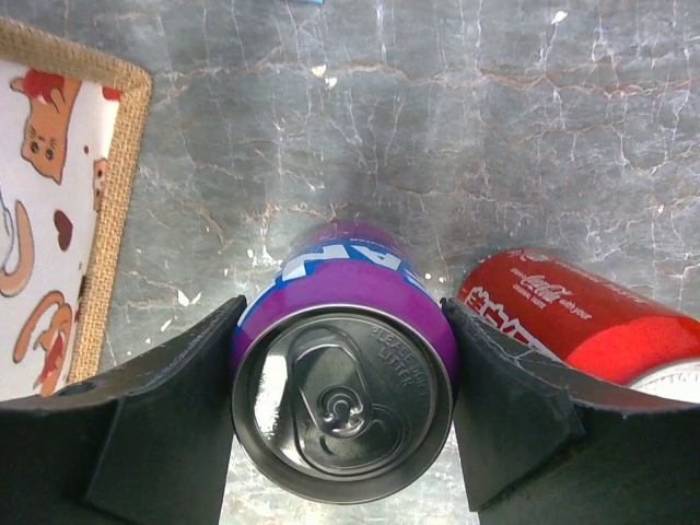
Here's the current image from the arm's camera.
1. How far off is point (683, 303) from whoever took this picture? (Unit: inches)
8.8
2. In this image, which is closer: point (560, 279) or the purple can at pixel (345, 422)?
purple can at pixel (345, 422)
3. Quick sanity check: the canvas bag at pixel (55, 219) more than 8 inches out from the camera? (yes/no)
No
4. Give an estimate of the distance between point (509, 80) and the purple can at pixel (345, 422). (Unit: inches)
6.7
